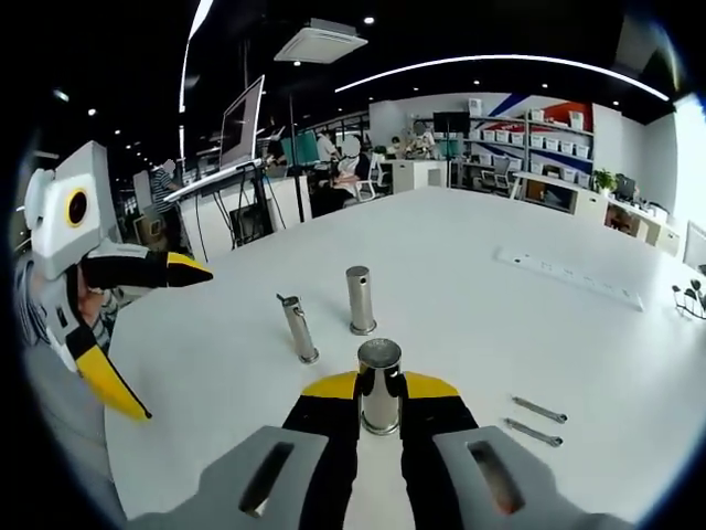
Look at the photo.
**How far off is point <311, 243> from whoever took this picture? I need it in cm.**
about 43.4 centimetres

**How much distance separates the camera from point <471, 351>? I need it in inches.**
about 7.2 inches

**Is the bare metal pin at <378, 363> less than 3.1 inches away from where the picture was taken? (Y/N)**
N

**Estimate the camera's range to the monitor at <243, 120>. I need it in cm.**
about 48.8 centimetres

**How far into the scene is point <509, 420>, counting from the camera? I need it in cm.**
about 11.9 centimetres

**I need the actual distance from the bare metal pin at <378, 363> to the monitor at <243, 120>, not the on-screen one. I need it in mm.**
about 698 millimetres

